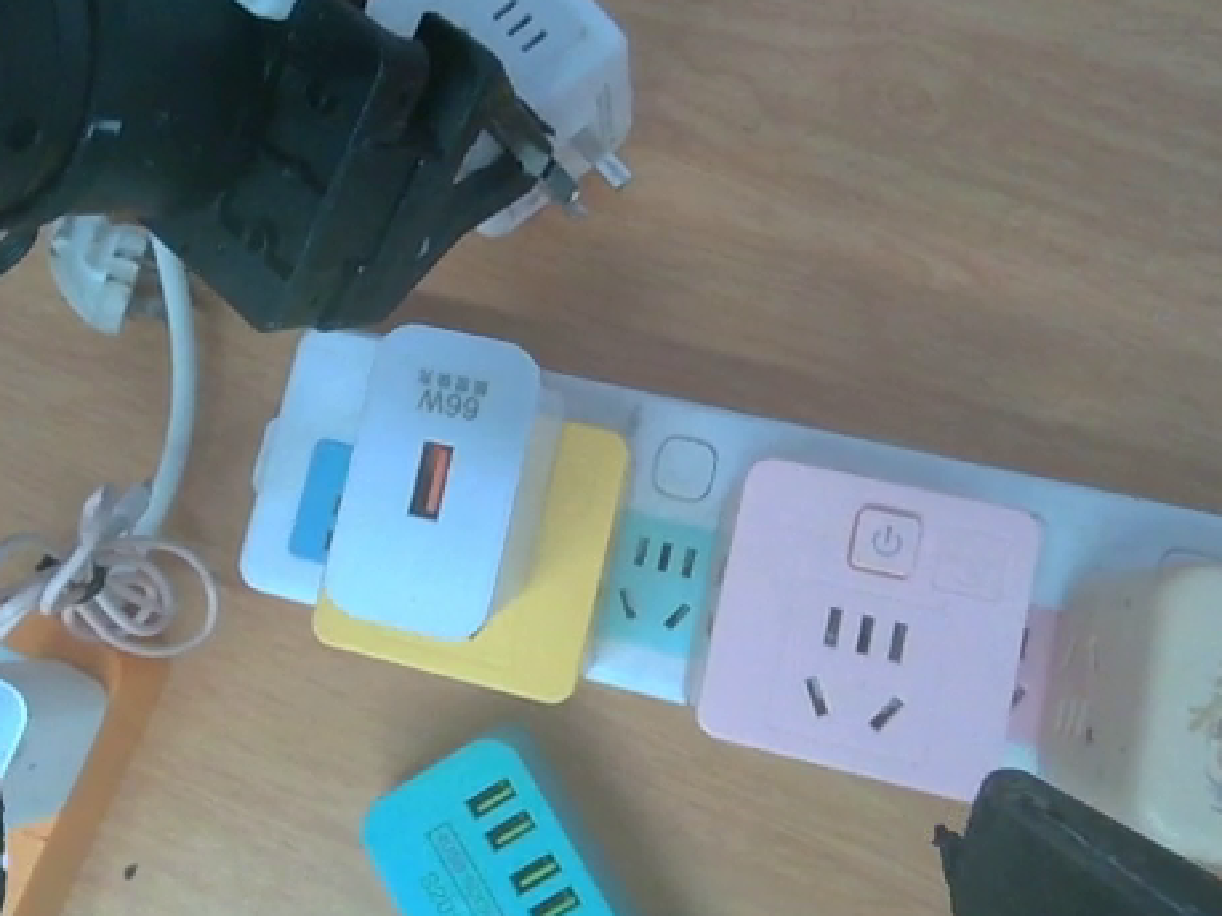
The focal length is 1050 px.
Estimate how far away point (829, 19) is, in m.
0.320
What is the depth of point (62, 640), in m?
0.297
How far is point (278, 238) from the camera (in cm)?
20.9
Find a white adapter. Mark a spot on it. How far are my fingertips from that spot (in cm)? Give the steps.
Where the fingertips would meet: pixel (475, 823), depth ~ 9.5 cm
White adapter: pixel (437, 525), depth ~ 17.2 cm
Ahead = object depth - fingertip depth = 17.2 - 9.5 = 7.7 cm
Right of the fingertips ~ -0.6 cm
Down from the fingertips ~ -2.2 cm
Straight-line distance = sqrt(ahead**2 + right**2 + down**2) = sqrt(7.7**2 + (-0.6)**2 + (-2.2)**2) = 8.0 cm
